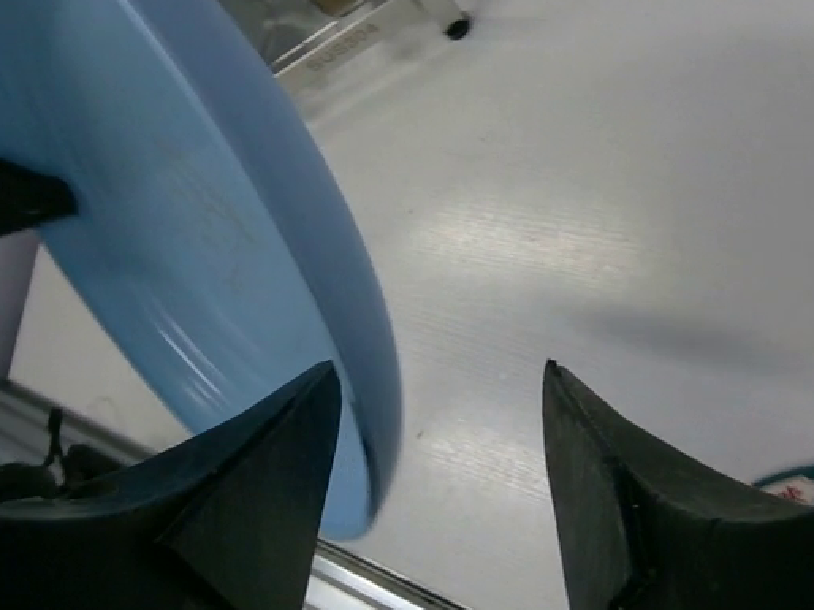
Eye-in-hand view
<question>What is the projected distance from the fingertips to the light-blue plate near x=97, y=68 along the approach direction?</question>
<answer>3.3 in.</answer>
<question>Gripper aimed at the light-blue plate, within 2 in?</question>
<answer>No.</answer>
